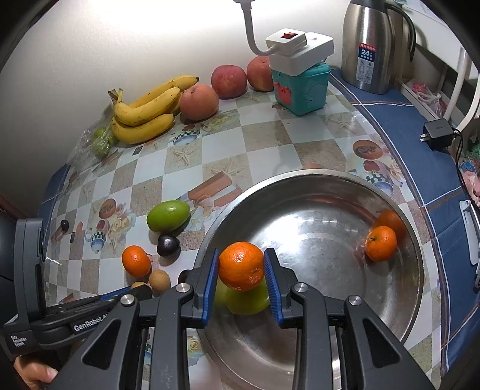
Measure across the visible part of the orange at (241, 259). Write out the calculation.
Physical size ≈ 3.6 cm
Endpoints: (241, 241), (241, 291)
Size in the image = 291 - 241 = 50 px
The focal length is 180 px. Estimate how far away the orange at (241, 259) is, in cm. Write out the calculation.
Distance = focal length × physical size / size in the image = 180 × 3.6 / 50 = 13.0 cm
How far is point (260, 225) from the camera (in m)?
0.199
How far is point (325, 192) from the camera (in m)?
0.188
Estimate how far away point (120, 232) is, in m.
0.246
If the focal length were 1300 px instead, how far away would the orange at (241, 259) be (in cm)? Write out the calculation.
Distance = focal length × physical size / size in the image = 1300 × 3.6 / 50 = 93.6 cm
